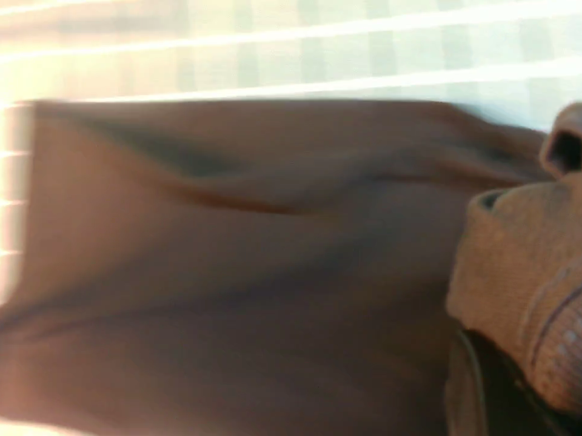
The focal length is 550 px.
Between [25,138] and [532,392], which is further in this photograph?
[25,138]

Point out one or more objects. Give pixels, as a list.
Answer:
- shirt (564,272)

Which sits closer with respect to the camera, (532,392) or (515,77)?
(532,392)

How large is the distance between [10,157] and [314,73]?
240mm

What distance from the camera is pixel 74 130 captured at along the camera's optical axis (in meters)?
0.41

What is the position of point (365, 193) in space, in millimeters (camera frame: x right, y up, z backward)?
(48, 16, -353)

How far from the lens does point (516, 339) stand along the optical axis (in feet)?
0.32

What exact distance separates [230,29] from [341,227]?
0.17 m

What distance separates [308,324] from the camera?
355mm

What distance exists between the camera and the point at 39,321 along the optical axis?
0.40 meters

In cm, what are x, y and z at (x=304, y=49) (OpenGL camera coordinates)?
(0.9, 11.7, -38.4)

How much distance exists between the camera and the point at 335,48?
38.0 cm

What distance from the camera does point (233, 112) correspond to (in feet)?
1.27

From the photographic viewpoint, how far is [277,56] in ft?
1.27

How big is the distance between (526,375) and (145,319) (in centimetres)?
32.4

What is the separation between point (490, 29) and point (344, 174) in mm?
132

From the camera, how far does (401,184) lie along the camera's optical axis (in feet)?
1.15
